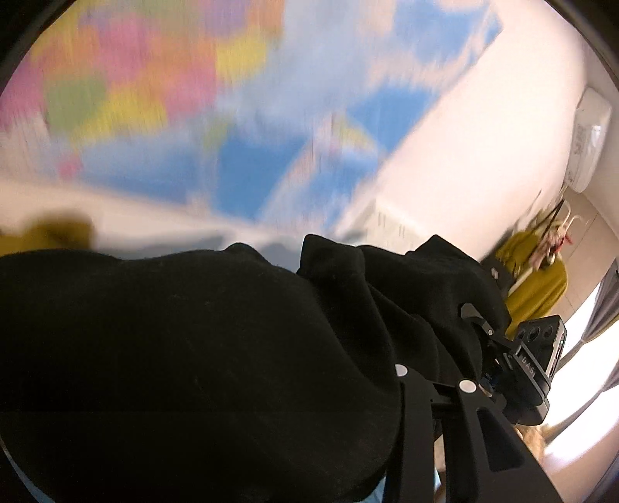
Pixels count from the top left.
Query: the camera and the spot at (448, 165) more than 60 cm apart?
Result: no
Query: How much extra distance from the camera does the spot at (308, 178) have compared with the spot at (191, 143) in cm?
Result: about 9.8 cm
Query: Given the spot at (327, 181) and the spot at (336, 78), return the one closer to the camera.
Result: the spot at (336, 78)
Query: Measure the straight-line distance from the spot at (327, 181) to the spot at (448, 165). Measure in cm.
Result: about 26.5 cm
